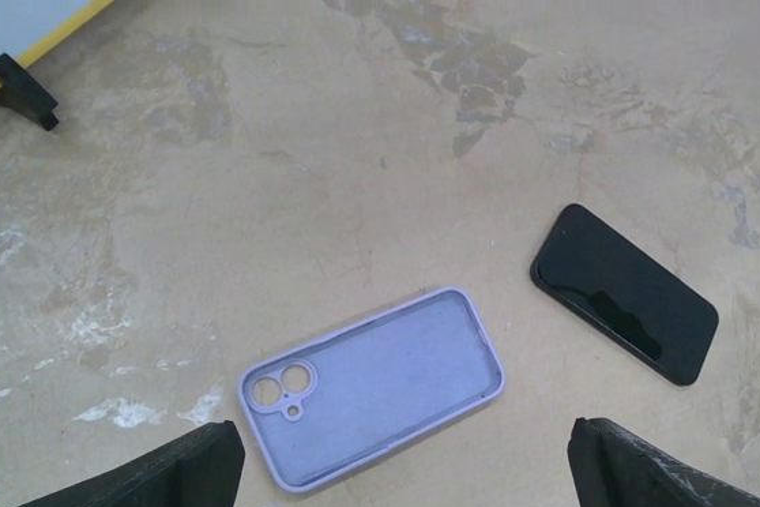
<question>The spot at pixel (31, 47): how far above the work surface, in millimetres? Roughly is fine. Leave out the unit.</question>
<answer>27</answer>
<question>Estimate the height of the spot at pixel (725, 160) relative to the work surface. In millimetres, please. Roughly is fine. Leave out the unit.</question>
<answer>0</answer>
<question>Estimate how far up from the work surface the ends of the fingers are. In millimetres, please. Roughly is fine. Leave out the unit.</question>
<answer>198</answer>
